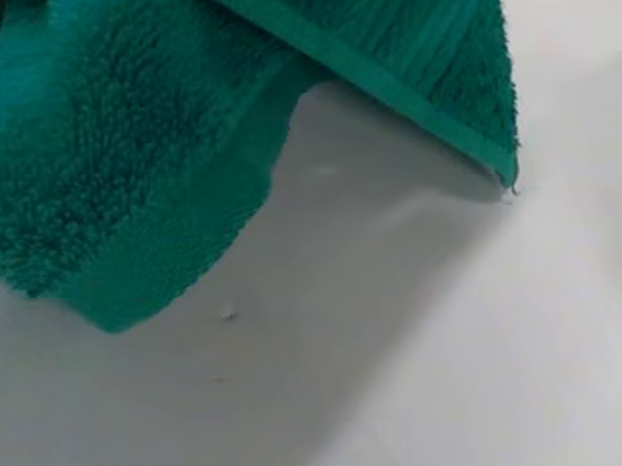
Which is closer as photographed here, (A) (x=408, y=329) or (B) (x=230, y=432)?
(B) (x=230, y=432)

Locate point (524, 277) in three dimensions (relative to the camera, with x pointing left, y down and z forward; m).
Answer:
(-0.068, 0.014, 0.242)

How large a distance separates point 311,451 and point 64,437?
5.4 centimetres

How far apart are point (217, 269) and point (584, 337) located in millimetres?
122

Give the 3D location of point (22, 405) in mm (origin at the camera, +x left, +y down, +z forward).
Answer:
(55, 33, 156)

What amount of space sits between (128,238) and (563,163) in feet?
0.592

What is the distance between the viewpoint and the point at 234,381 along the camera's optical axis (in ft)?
0.586

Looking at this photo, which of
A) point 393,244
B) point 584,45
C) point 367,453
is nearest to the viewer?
point 367,453

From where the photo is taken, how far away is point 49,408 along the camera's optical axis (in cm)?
15.8

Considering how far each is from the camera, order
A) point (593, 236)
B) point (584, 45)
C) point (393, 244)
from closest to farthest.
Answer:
point (393, 244), point (593, 236), point (584, 45)

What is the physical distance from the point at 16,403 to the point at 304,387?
0.206 feet

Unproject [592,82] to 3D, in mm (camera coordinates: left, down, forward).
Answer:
(-129, -69, 336)

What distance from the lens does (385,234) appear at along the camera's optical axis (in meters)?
0.224

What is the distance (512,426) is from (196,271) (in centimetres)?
9.5

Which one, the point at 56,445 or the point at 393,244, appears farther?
the point at 393,244

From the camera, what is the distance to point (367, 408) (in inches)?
7.54

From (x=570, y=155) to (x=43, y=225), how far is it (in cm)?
20.5

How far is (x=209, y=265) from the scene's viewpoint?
19.0 centimetres

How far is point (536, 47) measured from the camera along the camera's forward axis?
1.075 ft

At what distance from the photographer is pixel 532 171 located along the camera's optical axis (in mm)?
274

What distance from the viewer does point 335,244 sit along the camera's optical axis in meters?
0.213

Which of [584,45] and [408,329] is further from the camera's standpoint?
[584,45]

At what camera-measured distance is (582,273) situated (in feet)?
0.845
